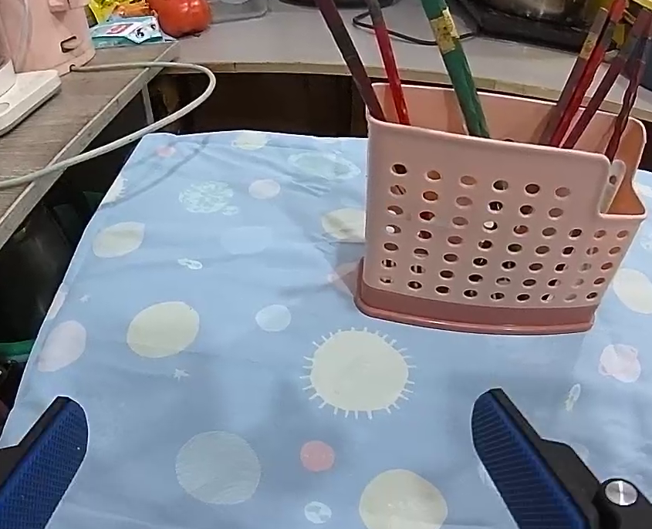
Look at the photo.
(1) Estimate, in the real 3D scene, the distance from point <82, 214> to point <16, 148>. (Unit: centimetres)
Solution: 23.5
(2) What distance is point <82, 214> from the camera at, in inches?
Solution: 24.3
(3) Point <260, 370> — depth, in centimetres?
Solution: 29.5
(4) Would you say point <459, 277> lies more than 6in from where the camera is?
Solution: yes
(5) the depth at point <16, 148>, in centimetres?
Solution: 39.0
